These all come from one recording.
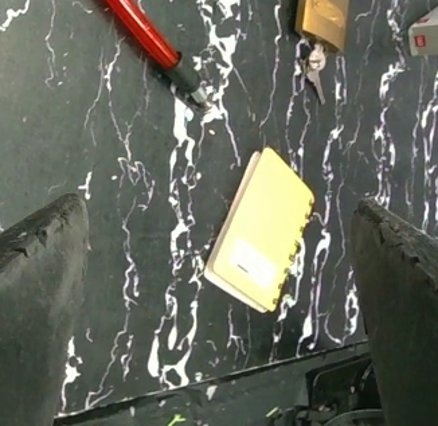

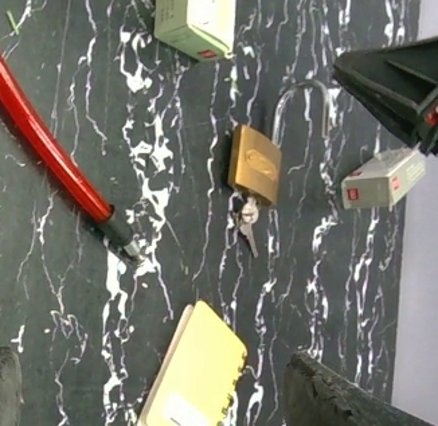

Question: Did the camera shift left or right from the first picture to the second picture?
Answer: Right.

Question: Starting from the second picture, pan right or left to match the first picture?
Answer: Left.

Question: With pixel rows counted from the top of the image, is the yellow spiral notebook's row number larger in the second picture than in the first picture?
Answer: Yes.

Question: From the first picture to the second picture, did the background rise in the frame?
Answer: No.

